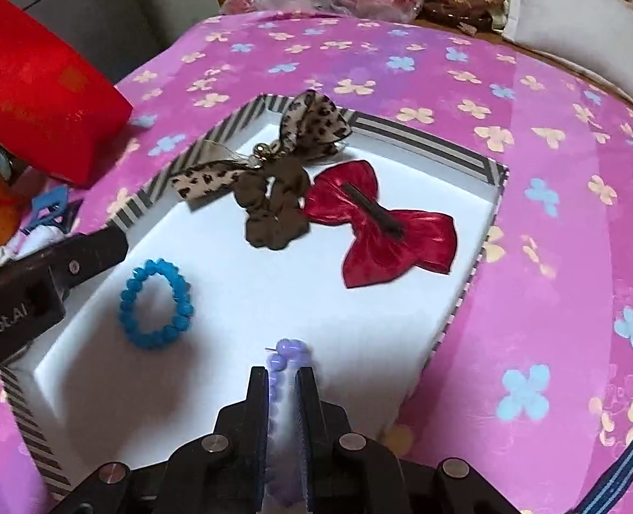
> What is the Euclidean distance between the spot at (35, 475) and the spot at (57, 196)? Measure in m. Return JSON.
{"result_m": 0.273}
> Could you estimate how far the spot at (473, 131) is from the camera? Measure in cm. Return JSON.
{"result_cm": 28.1}
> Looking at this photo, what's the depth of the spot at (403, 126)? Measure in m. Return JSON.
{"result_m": 0.233}
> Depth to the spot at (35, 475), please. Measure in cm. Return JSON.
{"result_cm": 13.3}
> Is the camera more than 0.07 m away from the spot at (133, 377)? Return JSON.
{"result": true}
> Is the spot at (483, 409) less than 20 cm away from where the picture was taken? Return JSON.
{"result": true}
